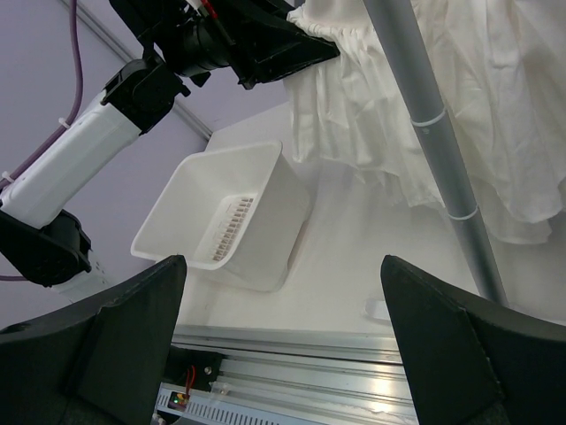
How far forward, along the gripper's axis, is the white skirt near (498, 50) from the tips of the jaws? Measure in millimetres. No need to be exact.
Around 157mm.
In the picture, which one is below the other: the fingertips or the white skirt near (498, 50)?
The fingertips.
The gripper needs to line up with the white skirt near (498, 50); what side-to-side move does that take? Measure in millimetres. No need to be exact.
Right 148mm.
